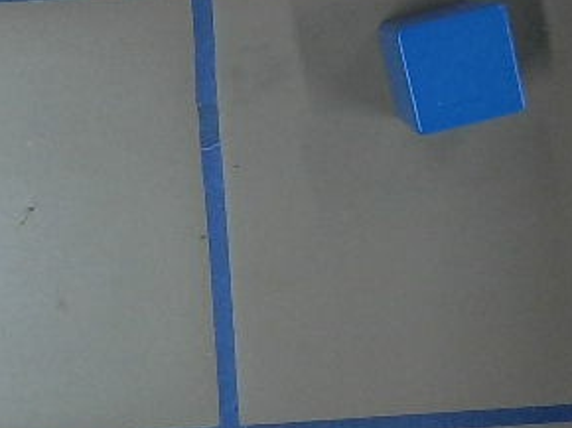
Query: Tell me the distance from the viewpoint to the surface at [306, 28]. I need it in centimeters.
Result: Somewhere near 44.5 centimetres.
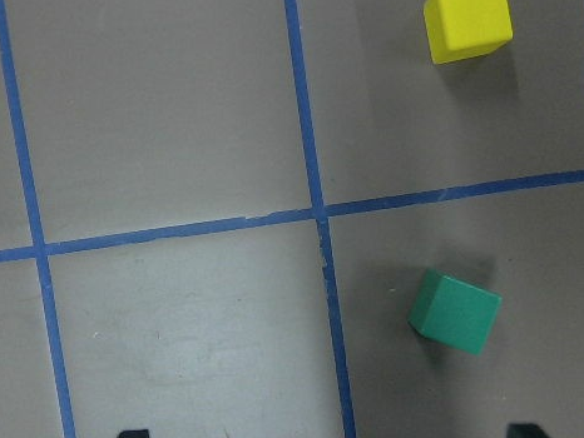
Query: Tell me the distance from the viewpoint to the surface at [448, 39]. I need it in centimeters.
Result: Somewhere near 43.6 centimetres.
